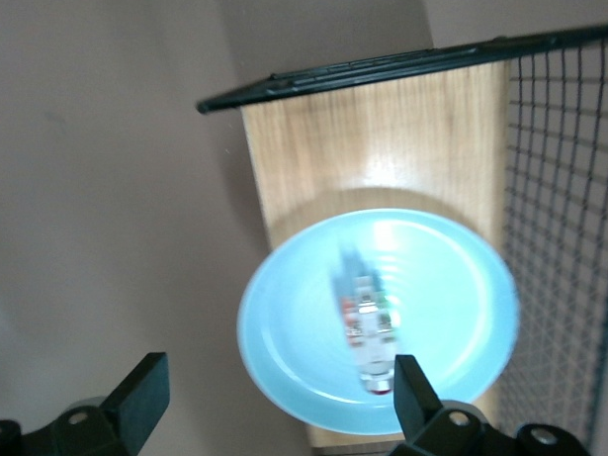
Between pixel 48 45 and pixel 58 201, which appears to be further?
pixel 58 201

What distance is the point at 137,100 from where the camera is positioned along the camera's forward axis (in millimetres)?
376

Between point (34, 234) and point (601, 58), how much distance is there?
0.60 m

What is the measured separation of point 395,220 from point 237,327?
30.1cm

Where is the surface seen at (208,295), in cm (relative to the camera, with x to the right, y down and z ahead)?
(-11.4, 8.0, 45.7)

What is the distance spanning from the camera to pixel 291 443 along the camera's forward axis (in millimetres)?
547

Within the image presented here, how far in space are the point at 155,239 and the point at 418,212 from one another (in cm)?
31.1

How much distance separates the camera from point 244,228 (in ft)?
1.39

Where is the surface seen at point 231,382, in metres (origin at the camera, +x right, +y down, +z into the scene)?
(-0.096, 0.205, 0.506)

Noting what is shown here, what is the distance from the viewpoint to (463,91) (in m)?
0.22

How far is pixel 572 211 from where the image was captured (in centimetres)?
40.5

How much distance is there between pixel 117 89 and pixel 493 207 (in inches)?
13.85

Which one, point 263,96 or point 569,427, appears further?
point 569,427

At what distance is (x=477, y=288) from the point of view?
0.26 metres

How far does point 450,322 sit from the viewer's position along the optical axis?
0.27 m

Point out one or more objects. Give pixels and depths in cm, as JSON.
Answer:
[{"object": "plate", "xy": [283, 334], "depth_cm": 28.0}, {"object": "button", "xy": [368, 320], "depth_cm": 23.6}]

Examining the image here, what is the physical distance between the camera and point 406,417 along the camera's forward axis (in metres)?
0.13

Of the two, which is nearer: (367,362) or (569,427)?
(367,362)
